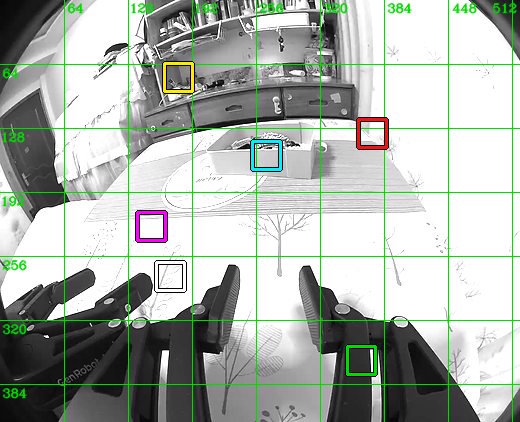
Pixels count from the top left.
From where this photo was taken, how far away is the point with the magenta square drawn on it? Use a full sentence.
The point with the magenta square drawn on it is at a depth of 280 millimetres.

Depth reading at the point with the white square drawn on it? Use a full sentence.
The distance between the camera and the point with the white square drawn on it comes out to 214 millimetres.

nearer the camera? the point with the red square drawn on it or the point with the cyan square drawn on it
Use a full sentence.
Out of the point with the red square drawn on it and the point with the cyan square drawn on it, closest to the camera is the point with the cyan square drawn on it.

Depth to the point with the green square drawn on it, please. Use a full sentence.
The camera is separated from the point with the green square drawn on it by 49 millimetres.

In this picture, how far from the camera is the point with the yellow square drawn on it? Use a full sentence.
From where the picture was taken, the point with the yellow square drawn on it is about 1143 millimetres away.

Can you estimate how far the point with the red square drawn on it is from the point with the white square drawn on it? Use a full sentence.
The point with the white square drawn on it and the point with the red square drawn on it sit about 770 millimetres from each other.

